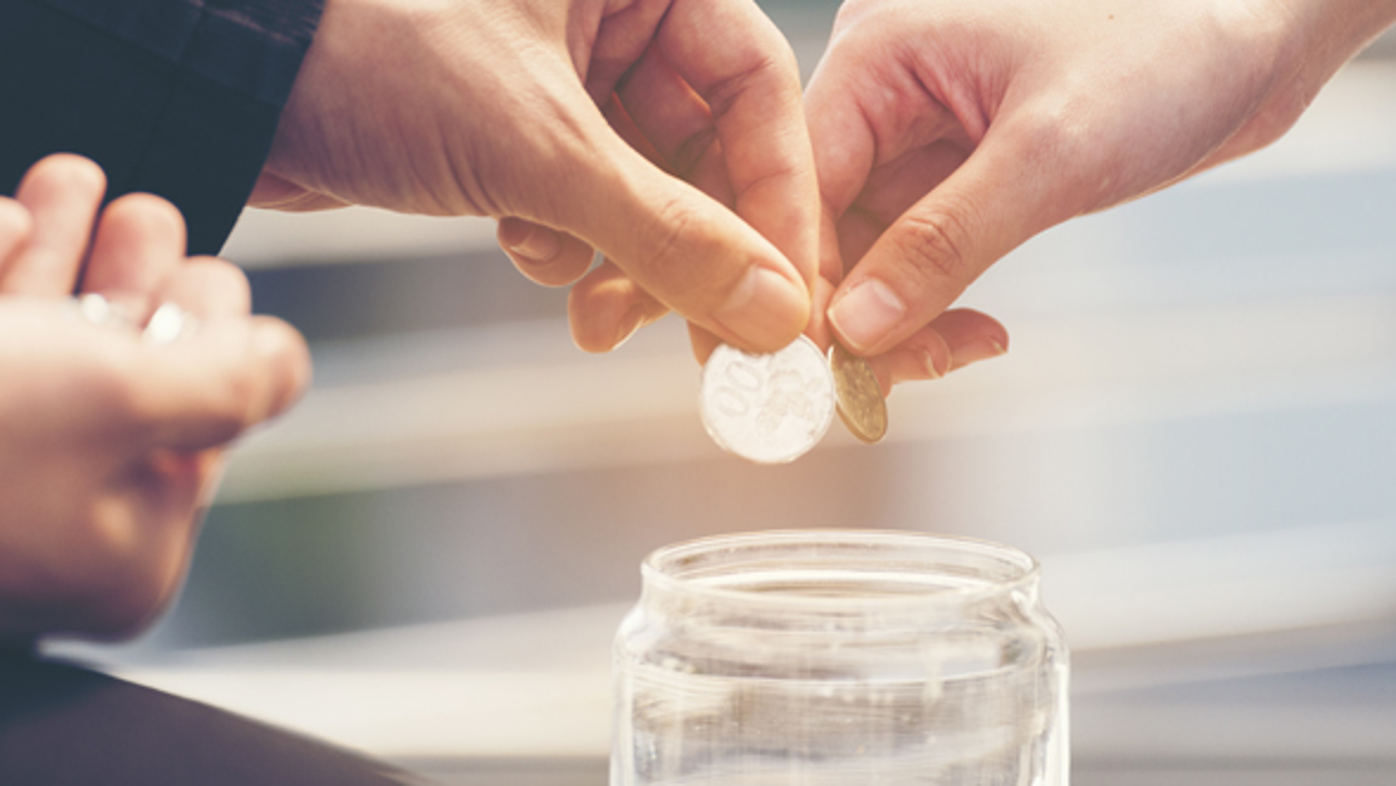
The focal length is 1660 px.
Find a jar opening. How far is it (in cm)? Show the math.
Location: (839, 568)
Endpoints: (644, 568), (1038, 568)
Size in pixels = 1038 - 644 = 394 px
Physical size ≈ 7.3 cm
Depth = focal length × physical size / size in pixels = 1660 × 7.3 / 394 = 30.8 cm
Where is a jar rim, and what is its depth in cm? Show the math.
Location: (836, 540)
Endpoints: (642, 568), (1036, 568)
Size in pixels = 1036 - 642 = 394 px
Physical size ≈ 7.0 cm
Depth = focal length × physical size / size in pixels = 1660 × 7.0 / 394 = 29.5 cm
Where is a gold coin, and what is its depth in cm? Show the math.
Location: (858, 395)
Endpoints: (836, 345), (877, 440)
Size in pixels = √((877 - 836)² + (440 - 345)²) = 103 px
Physical size ≈ 2.3 cm
Depth = focal length × physical size / size in pixels = 1660 × 2.3 / 103 = 37.1 cm
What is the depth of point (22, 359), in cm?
21.6
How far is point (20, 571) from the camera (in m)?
0.21
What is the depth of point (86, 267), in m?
0.26
